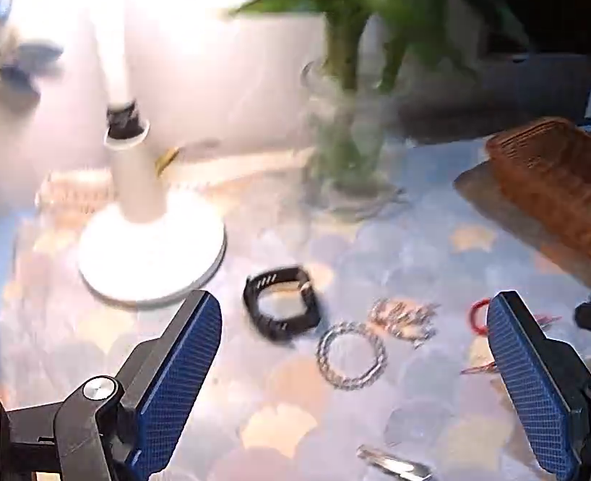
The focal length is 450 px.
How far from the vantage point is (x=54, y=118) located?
1.455 ft

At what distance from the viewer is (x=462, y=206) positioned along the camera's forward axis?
1.626 feet

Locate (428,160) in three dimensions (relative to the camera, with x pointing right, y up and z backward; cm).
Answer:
(17.2, 10.2, -55.5)

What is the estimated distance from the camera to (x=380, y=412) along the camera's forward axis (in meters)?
0.321

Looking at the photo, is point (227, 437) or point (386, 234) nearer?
point (227, 437)

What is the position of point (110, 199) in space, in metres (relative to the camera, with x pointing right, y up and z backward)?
(-0.220, 0.041, -0.493)

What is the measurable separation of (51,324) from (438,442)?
35.1 cm

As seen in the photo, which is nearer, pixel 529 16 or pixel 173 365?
pixel 173 365

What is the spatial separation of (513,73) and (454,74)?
11.6cm

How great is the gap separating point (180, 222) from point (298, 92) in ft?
0.698

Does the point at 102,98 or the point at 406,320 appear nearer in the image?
the point at 406,320

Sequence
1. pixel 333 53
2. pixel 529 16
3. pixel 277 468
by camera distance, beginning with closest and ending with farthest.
pixel 277 468
pixel 333 53
pixel 529 16

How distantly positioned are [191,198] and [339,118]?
190 mm

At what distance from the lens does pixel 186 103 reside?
19.39 inches

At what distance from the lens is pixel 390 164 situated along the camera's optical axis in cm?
54.6

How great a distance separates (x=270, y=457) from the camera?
29.8cm

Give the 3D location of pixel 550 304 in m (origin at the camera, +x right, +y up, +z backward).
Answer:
(0.244, -0.070, -0.381)

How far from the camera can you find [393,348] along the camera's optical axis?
1.192ft

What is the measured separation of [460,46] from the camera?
0.543 meters

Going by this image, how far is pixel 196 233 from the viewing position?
447 mm

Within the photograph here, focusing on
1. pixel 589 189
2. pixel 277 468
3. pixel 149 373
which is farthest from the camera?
pixel 589 189

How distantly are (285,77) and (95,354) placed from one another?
36.9 centimetres

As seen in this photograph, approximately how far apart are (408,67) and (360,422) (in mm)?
446
